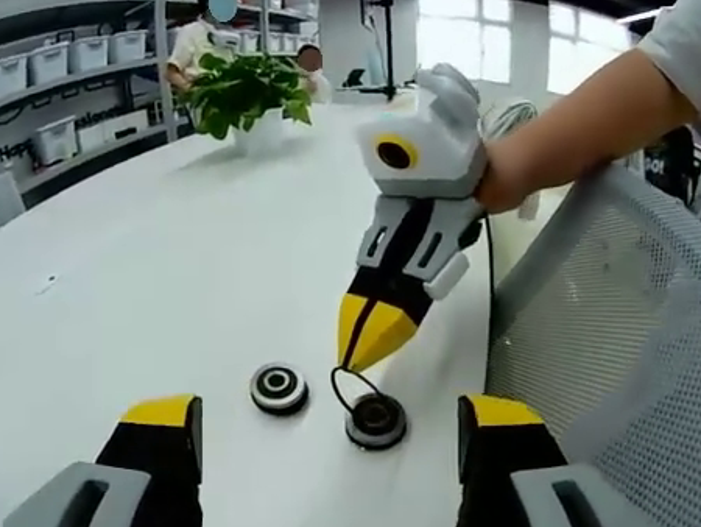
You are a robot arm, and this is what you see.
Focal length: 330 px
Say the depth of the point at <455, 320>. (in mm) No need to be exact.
approx. 311 mm
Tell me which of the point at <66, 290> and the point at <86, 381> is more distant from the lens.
the point at <66, 290>
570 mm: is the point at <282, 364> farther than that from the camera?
nope
